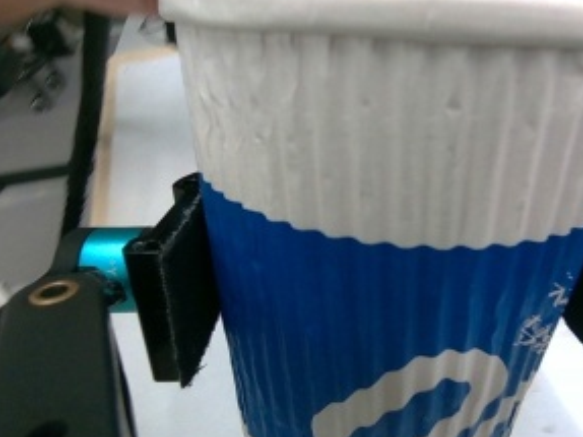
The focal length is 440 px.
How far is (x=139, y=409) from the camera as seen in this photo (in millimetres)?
218

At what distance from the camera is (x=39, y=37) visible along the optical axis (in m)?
2.060

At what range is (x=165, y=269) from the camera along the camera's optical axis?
0.075 metres

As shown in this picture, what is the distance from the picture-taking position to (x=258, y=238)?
64mm

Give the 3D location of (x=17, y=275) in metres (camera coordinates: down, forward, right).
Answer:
(0.141, 1.171, -0.669)

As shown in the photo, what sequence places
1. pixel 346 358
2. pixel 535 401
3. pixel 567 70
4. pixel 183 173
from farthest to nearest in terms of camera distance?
pixel 183 173, pixel 535 401, pixel 346 358, pixel 567 70

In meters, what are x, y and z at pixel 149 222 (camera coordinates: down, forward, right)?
(0.003, 0.321, -0.097)

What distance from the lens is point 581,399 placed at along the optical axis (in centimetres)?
19.1

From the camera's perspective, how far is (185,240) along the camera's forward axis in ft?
0.260

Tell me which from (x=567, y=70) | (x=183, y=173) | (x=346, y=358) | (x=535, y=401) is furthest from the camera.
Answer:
(x=183, y=173)

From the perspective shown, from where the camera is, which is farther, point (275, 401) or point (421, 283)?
point (275, 401)

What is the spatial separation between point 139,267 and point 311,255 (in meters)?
0.031

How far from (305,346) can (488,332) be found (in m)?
0.028

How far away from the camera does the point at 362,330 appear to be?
0.209 ft

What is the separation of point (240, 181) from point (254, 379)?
4.0cm

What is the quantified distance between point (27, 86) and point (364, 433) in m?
2.238

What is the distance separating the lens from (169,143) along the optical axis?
39.7cm

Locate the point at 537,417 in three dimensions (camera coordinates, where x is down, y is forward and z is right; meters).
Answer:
(0.091, 0.188, 0.112)

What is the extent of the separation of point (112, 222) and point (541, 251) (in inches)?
12.28

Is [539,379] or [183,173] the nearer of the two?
[539,379]

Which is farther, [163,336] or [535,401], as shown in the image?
[535,401]

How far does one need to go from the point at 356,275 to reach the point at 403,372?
2.0cm

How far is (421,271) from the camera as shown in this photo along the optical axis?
0.057m
